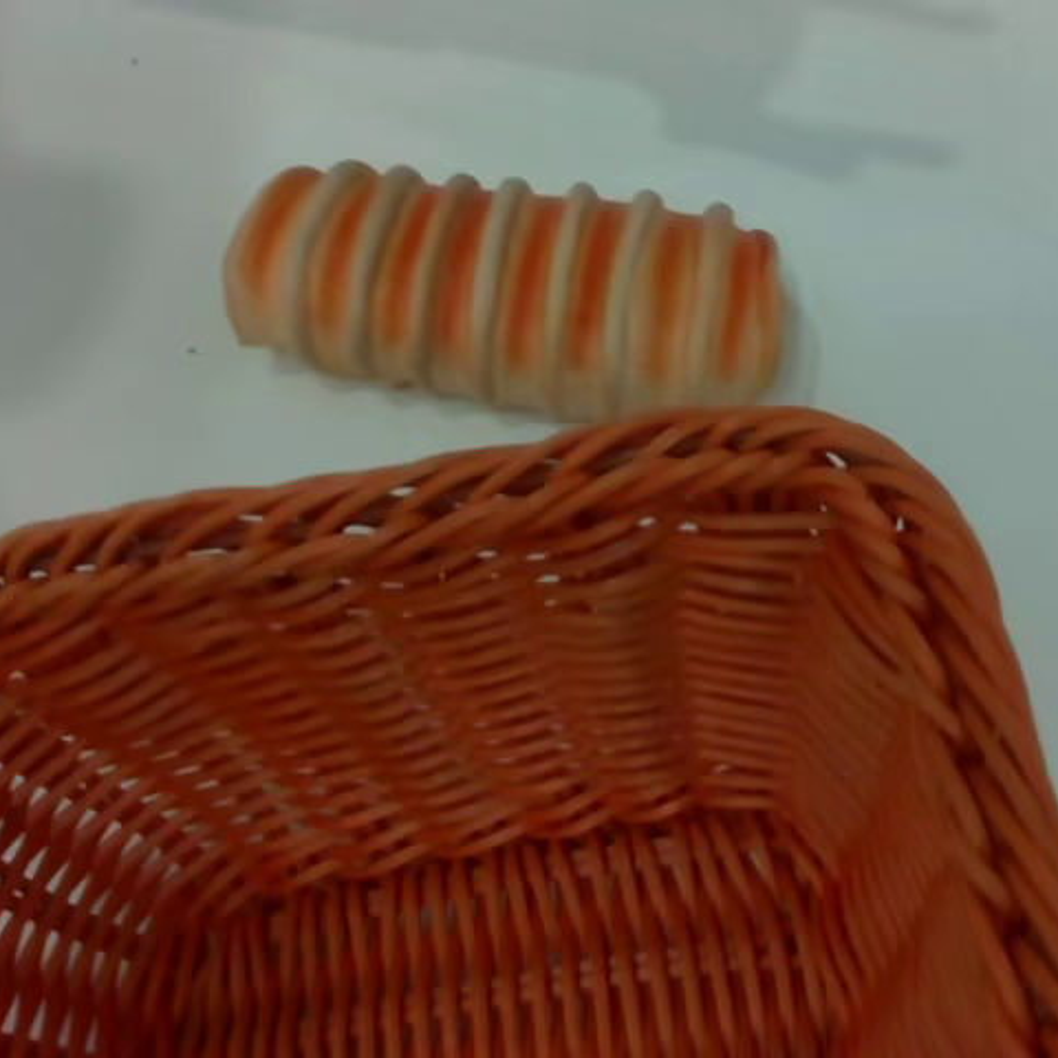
How long is it, the long bread? Answer: 13.6 centimetres end to end.
For a two-finger grasp, how wide is the long bread? Answer: 5.6 centimetres
Estimate depth: the long bread. Answer: I'd say 31.2 centimetres.
